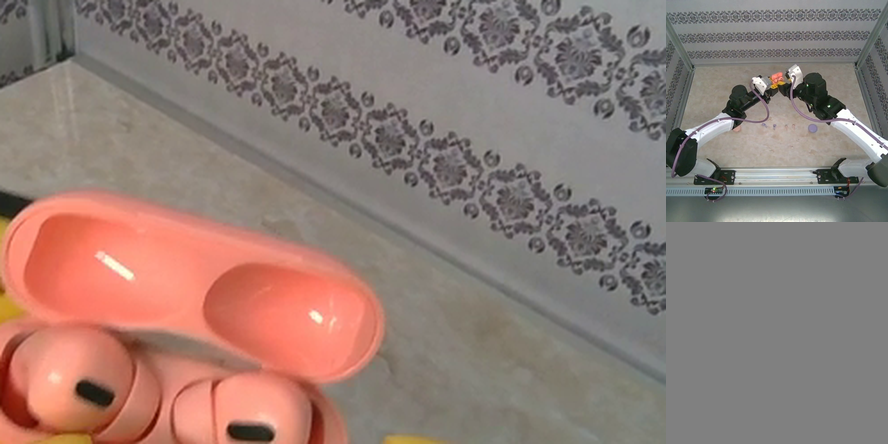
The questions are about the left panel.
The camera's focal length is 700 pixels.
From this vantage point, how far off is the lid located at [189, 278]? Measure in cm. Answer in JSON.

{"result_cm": 10.6}

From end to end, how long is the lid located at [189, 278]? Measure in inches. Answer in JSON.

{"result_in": 2.3}

